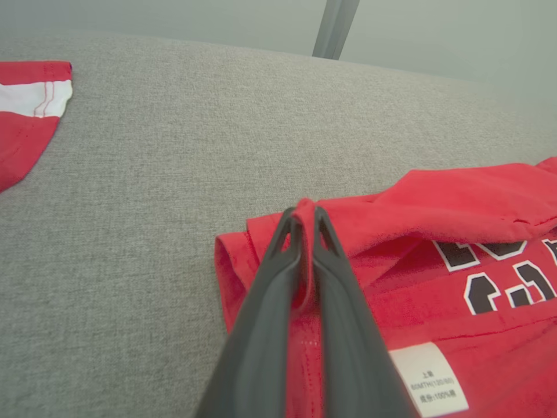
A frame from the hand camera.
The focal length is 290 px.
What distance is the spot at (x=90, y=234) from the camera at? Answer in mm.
146 mm
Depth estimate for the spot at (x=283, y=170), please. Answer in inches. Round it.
8 in
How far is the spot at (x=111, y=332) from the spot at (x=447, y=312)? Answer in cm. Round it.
17 cm
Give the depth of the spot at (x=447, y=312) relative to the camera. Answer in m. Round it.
0.16 m
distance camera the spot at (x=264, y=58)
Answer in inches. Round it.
12 in
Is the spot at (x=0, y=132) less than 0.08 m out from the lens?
nope
